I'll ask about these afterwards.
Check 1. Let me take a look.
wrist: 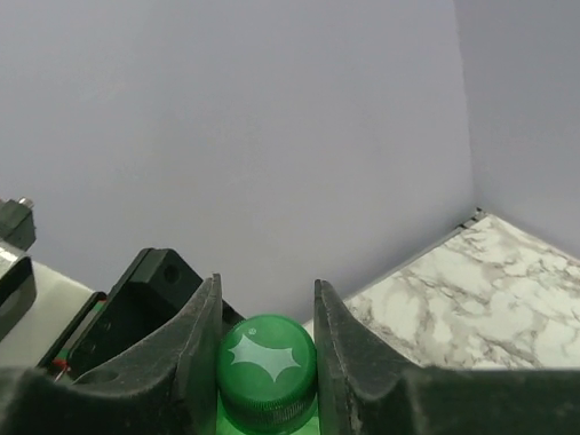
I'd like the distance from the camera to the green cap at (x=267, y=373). around 11.0 centimetres
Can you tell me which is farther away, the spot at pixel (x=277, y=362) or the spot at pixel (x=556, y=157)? the spot at pixel (x=556, y=157)
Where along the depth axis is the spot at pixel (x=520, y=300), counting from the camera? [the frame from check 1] around 72.4 centimetres
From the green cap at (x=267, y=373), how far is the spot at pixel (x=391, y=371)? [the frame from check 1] around 4.4 centimetres
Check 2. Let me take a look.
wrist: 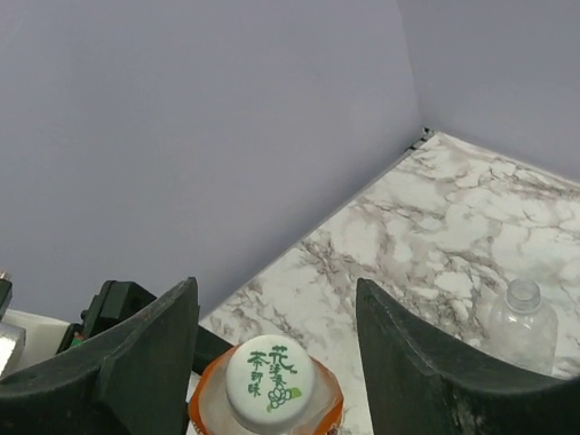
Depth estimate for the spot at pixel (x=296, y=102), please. around 74.2 centimetres
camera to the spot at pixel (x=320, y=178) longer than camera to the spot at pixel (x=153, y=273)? yes
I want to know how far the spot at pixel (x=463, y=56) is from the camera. around 73.5 centimetres
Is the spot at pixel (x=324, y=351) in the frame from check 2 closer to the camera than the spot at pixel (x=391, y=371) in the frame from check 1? no
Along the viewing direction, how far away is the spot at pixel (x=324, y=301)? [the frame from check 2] around 72.3 centimetres
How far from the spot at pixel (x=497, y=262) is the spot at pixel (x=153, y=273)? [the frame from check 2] around 53.5 centimetres
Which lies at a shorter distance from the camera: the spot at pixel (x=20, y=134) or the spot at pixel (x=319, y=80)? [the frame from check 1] the spot at pixel (x=20, y=134)
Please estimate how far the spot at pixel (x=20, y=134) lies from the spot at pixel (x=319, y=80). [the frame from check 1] around 40.2 centimetres
